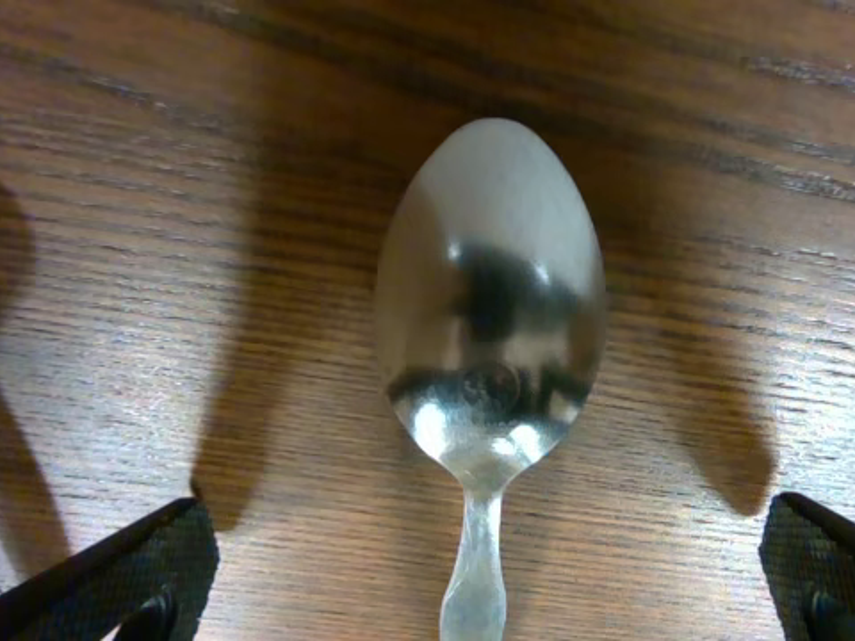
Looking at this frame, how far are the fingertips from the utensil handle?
1.3 cm.

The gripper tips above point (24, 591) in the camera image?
Yes.

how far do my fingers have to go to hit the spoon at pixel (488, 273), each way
0.0 cm right, 4.8 cm up and 0.9 cm back.

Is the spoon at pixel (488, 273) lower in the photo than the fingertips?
No.

